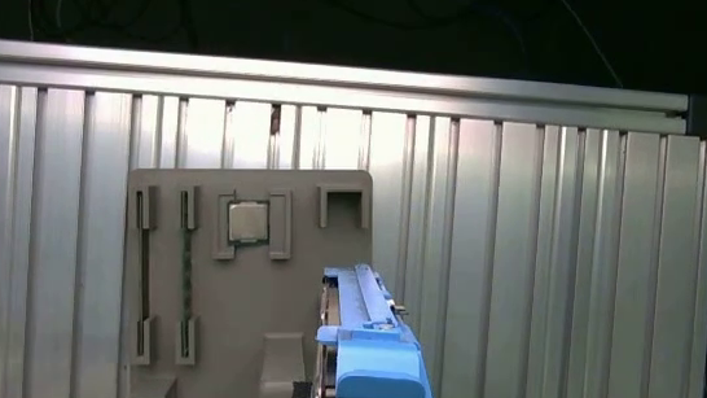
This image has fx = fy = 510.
> If the small processor chip at <245, 224> were moved halfway toward the disk, would it then be right of the disk in the camera's view? Return JSON.
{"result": "no"}
> Sweeping a vertical line from the image's left edge toward its right, would it reach the small processor chip at <245, 224> before the disk? Return JSON.
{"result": "yes"}
> Making a collage where they overlap and the real depth order is kept, which of the small processor chip at <245, 224> or the disk goes in front? Return JSON.
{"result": "the disk"}
> If the image were displayed upside down on a monitor, which of the small processor chip at <245, 224> or the disk would a viewer see further up the screen? Return JSON.
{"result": "the disk"}
> Calling sorted(objects, key=lambda o: o.y) on pixel coordinates with y pointing down, which is first, the small processor chip at <245, 224> or the disk? Return JSON.
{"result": "the small processor chip"}
> Assuming the disk and the small processor chip at <245, 224> were identical in real size, which would cover more pixels, the disk or the small processor chip at <245, 224>? Return JSON.
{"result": "the disk"}
